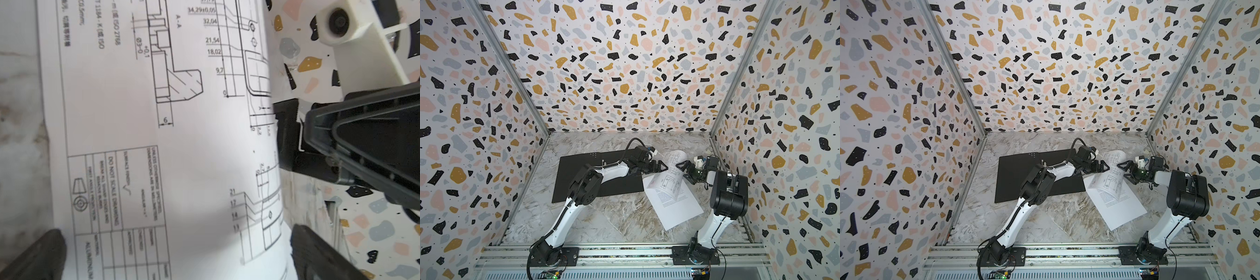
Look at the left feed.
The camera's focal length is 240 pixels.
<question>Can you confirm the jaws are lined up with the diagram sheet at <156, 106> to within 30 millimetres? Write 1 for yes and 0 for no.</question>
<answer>0</answer>
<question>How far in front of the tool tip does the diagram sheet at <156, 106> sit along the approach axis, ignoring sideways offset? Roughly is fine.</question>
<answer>4 centimetres.</answer>
